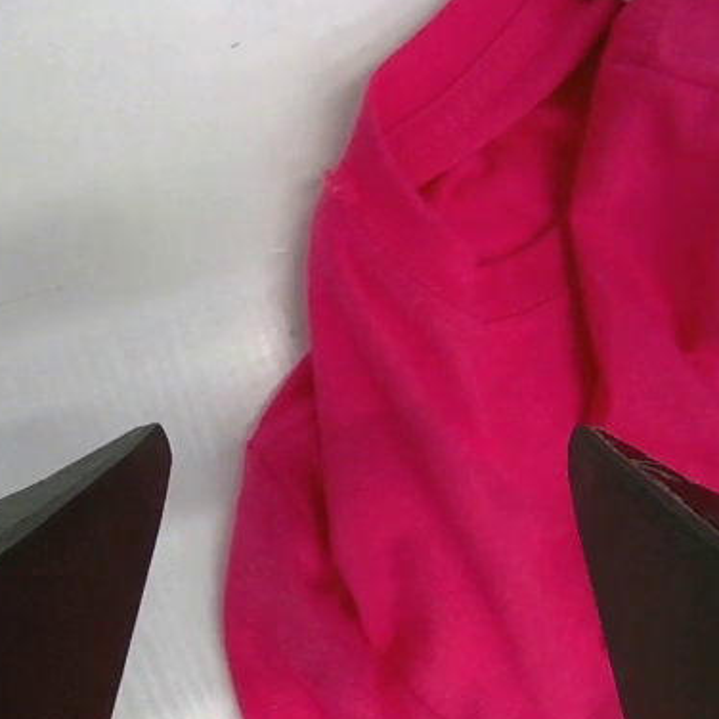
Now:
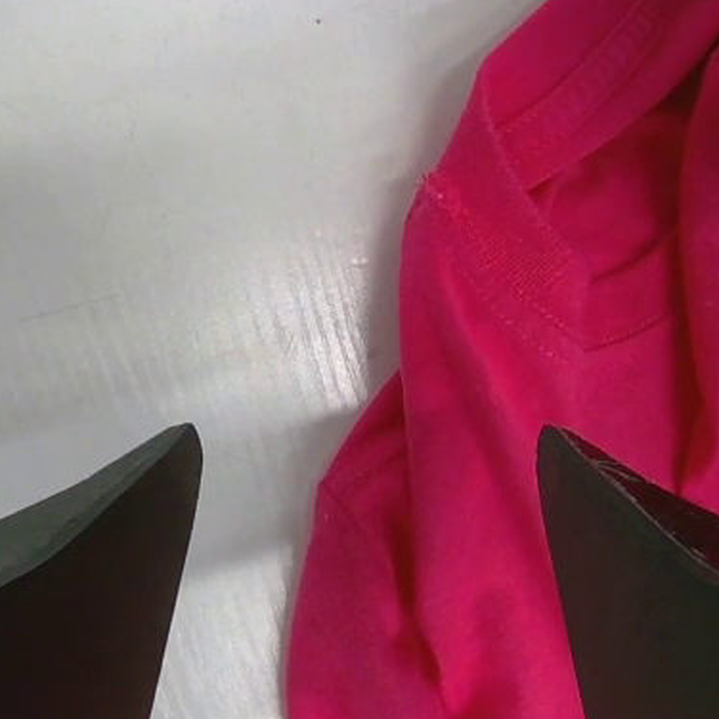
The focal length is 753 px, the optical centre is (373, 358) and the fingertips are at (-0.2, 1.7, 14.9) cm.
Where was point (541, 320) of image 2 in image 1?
[436, 298]
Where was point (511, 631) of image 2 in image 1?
[423, 571]
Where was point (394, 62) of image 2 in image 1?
[301, 77]
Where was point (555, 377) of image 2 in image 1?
[454, 348]
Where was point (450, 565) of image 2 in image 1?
[360, 510]
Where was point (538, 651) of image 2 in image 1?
[449, 588]
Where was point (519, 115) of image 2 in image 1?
[405, 120]
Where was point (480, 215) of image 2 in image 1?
[374, 206]
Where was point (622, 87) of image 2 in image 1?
[506, 90]
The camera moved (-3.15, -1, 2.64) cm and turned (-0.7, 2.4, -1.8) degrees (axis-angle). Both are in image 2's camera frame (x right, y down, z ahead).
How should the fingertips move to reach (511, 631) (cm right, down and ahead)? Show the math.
Match in image 1: (423, 571)
Lens distortion: small
Corrected for the turn = (423, 571) rotated by (0.7, -2.4, 1.8) degrees = (385, 562)
Disparity in x = 385 - 511 = -126 px
Pixels from centre = 385 - 373 = 12 px
Depth = (focal length * move right - pixels from centre * move ahead) / disparity = (753 * (-3.15) - 12 * 2.64) / (-126) = (-2371.95 - 31.68) / (-126) = -2403.63 / (-126) = 19.1 cm
Right of the camera = (x - centre x) * depth / focal length = (511 - 373) * 19.1 / 753 = 3.5 cm
Down from the camera = (y - centre y) * depth / focal length = (631 - 358) * 19.1 / 753 = 6.9 cm
Offset = (right, down, depth) - fingertips = (3.5, 6.9, 19.1) - (-0.2, 1.7, 14.9) = (3.7, 5.2, 4.2) cm
Would closing now pinch that exact spot? no
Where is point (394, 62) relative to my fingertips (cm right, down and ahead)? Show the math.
Match in image 1: (301, 77)
Lens distortion: small
Corrected for the turn = (301, 77) rotated by (0.7, -2.4, 1.8) degrees = (278, 62)
Disparity in x = 278 - 394 = -116 px
Pixels from centre = 278 - 373 = -95 px
Depth = (focal length * move right - pixels from centre * move ahead) / disparity = (753 * (-3.15) - (-95) * 2.64) / (-116) = (-2371.95 - (-250.8)) / (-116) = -2121.15 / (-116) = 18.3 cm
Right of the camera = (x - centre x) * depth / focal length = (394 - 373) * 18.3 / 753 = 0.5 cm
Down from the camera = (y - centre y) * depth / focal length = (62 - 358) * 18.3 / 753 = -7.2 cm
Offset = (right, down, depth) - fingertips = (0.5, -7.2, 18.3) - (-0.2, 1.7, 14.9) = (0.7, -8.9, 3.4) cm
Would closing now pinch that exact spot? no
